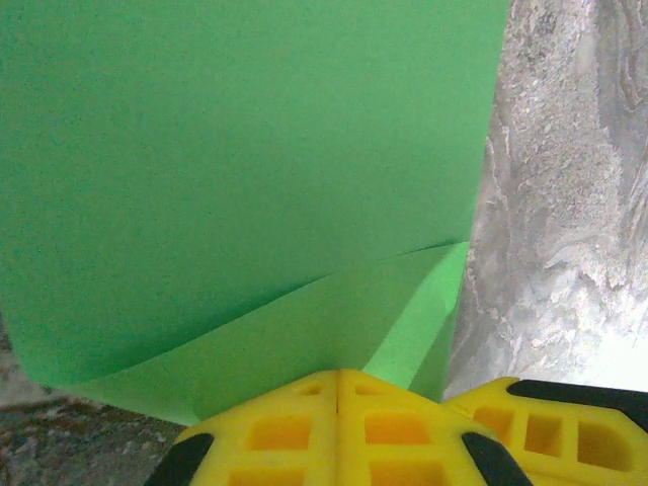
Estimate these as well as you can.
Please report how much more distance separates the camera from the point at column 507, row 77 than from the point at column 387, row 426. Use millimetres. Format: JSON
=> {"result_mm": 32}
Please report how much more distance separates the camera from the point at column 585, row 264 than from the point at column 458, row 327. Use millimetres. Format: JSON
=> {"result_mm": 57}
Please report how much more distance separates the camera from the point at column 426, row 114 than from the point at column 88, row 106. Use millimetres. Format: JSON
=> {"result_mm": 38}
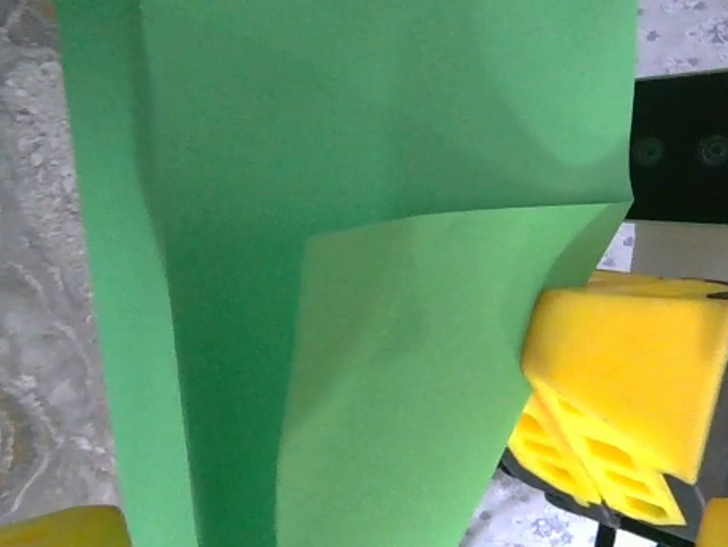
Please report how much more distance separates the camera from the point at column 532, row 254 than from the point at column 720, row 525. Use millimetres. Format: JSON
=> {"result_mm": 22}
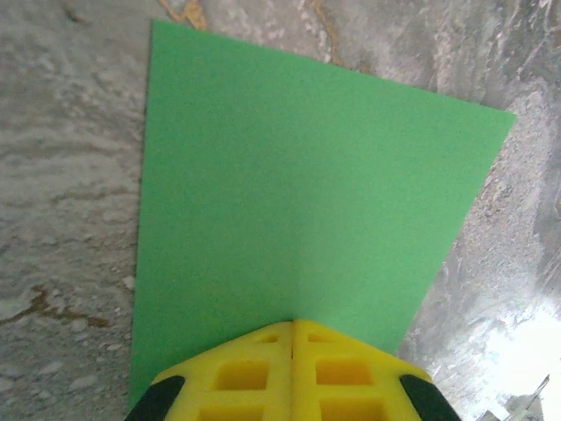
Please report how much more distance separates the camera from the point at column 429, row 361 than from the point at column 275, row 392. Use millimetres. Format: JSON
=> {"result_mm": 116}
